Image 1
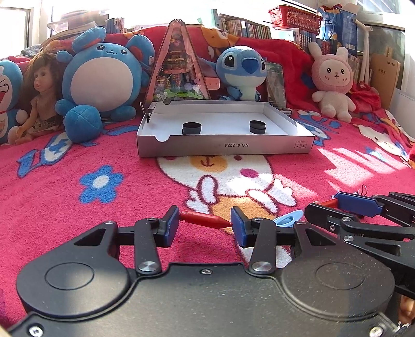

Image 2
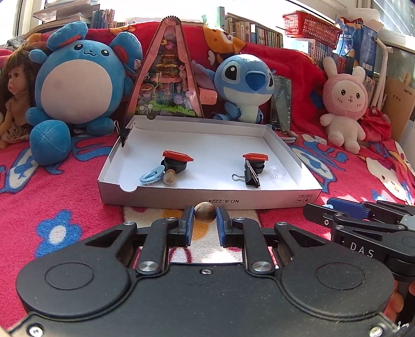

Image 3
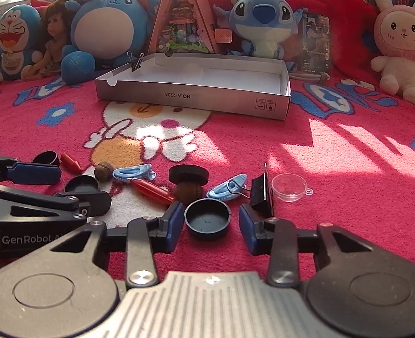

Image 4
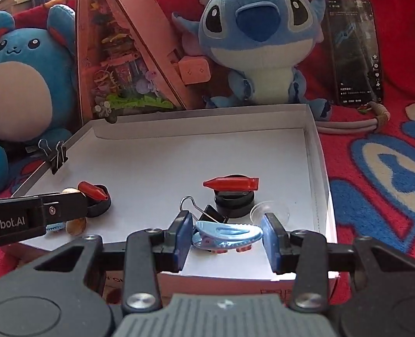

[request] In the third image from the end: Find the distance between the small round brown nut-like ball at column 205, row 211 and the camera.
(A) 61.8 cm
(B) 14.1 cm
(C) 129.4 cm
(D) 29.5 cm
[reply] (B)
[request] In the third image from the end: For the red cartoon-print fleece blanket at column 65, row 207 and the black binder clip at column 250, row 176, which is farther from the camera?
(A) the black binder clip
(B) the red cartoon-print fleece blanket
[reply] (A)
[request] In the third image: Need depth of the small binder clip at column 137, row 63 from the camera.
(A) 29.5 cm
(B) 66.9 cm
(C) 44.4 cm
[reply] (C)
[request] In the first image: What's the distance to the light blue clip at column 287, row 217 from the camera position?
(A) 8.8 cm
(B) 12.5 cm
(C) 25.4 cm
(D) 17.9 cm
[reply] (D)
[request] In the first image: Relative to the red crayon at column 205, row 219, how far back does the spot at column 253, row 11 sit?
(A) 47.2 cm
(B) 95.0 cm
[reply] (A)
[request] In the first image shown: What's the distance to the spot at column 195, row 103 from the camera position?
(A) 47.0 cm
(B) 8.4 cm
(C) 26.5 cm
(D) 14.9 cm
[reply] (A)
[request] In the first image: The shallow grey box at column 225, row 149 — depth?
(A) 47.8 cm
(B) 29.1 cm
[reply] (B)
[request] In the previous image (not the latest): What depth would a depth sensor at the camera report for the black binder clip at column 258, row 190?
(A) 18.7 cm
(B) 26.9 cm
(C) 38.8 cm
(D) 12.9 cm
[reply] (A)
